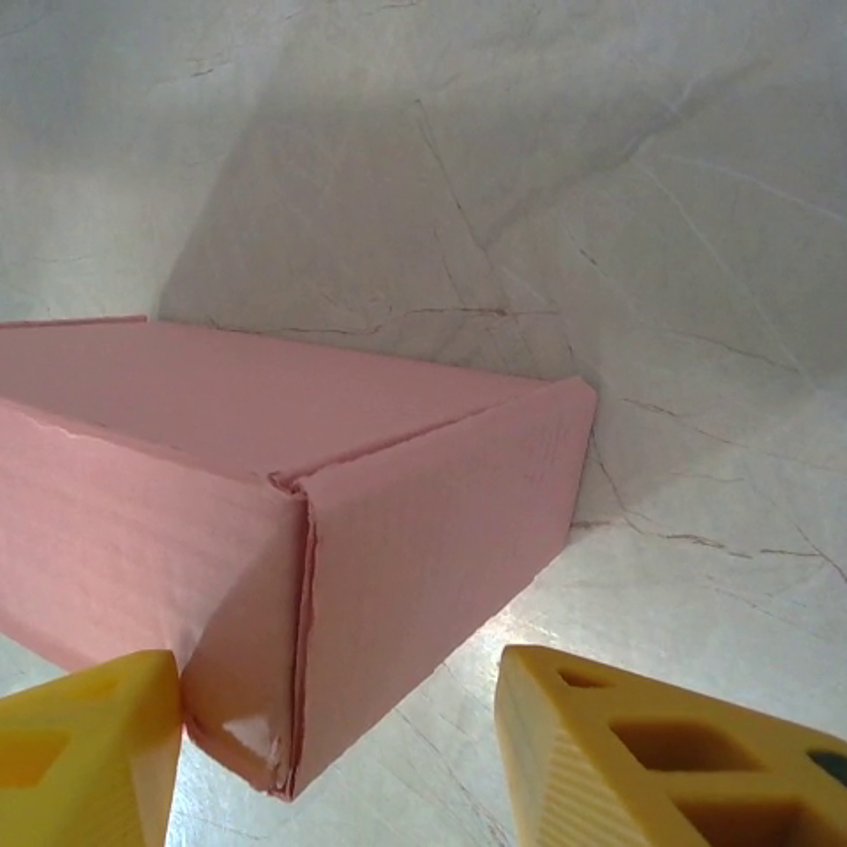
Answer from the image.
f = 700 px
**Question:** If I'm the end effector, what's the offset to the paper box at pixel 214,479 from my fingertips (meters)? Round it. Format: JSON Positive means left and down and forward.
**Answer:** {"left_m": 0.02, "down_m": -0.03, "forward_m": 0.00}

